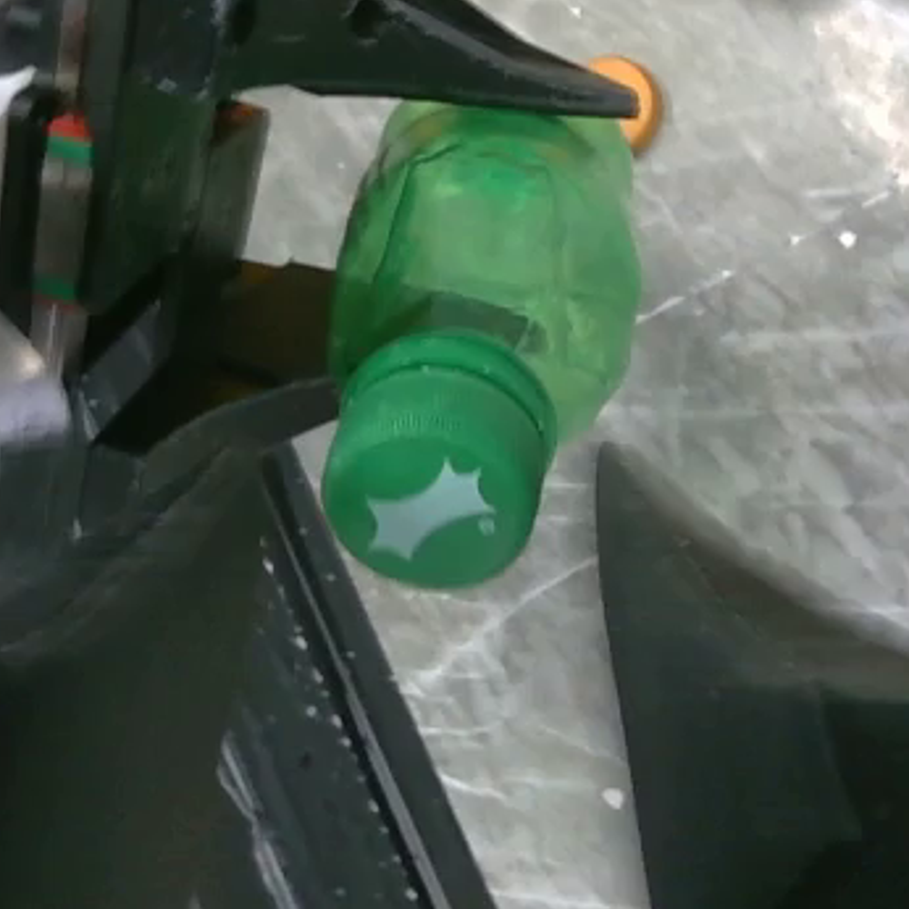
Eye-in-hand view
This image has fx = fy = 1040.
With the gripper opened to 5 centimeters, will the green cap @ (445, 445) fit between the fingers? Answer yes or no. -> Yes.
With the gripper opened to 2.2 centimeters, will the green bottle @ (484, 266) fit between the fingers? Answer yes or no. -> No.
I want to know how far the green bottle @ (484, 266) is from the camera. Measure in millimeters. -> Roughly 165 millimeters.
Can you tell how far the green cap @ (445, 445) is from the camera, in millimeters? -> Roughly 131 millimeters.
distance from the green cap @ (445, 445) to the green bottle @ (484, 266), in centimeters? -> Roughly 4.3 centimeters.
